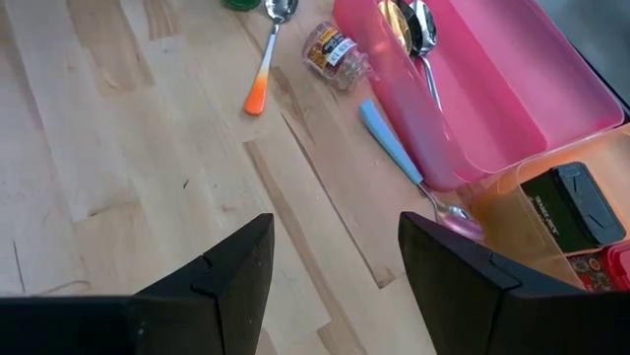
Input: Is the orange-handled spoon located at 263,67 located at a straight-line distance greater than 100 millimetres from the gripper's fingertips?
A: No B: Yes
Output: B: Yes
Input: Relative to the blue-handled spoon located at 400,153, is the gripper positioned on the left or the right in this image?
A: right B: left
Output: B: left
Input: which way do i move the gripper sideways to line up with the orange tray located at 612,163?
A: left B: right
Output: B: right
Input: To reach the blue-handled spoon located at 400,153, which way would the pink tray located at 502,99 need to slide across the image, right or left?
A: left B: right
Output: A: left
